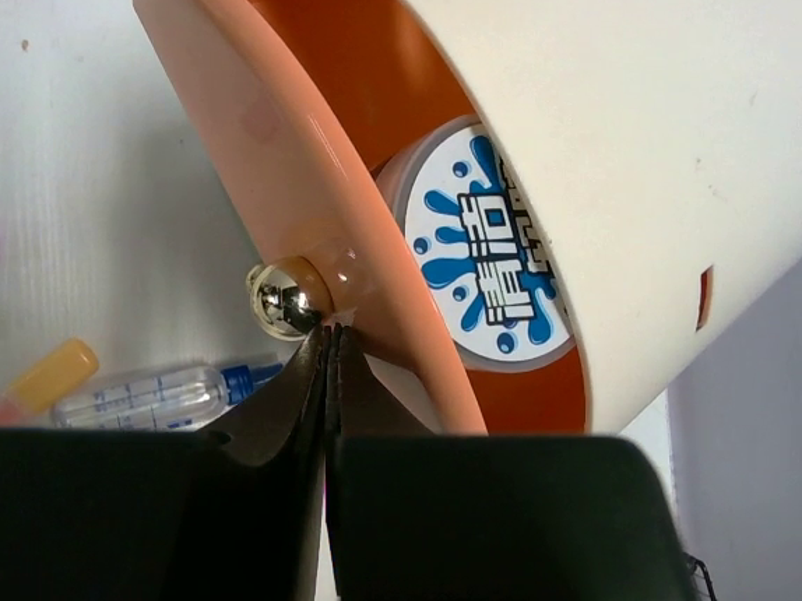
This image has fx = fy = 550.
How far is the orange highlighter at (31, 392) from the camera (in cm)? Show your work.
Real size ≈ 2.4 cm
Endpoints: (19, 376), (45, 410)
Size in pixels = √((45 - 19)² + (410 - 376)²) = 43 px
Depth = focal length · real size / size in pixels = 550 · 2.4 / 43 = 30.7 cm
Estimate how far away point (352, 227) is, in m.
0.123
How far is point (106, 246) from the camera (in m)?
0.326
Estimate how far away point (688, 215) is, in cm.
15.2
